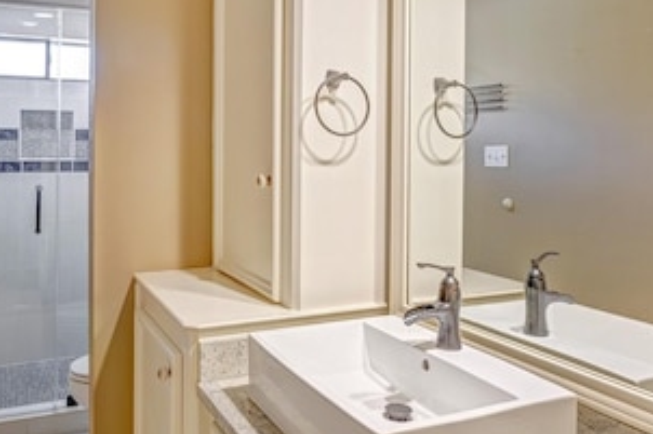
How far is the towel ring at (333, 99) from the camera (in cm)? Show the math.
Edges: (341, 70), (341, 138)
True size ≈ 19.7 cm
Apparent size = 138 - 70 = 68 px
Focal length ≈ 570 px
Distance from the camera = focal length · true size / apparent size = 570 · 19.7 / 68 = 165.1 cm
